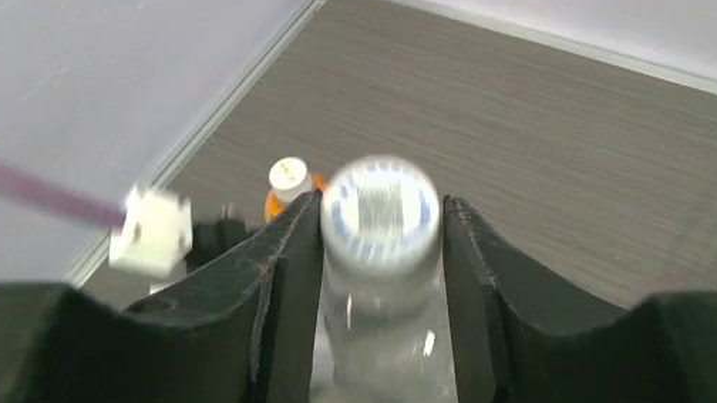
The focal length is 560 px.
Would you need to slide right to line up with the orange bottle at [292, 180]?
No
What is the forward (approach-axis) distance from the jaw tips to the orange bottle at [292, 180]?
Approx. 16.4 cm.
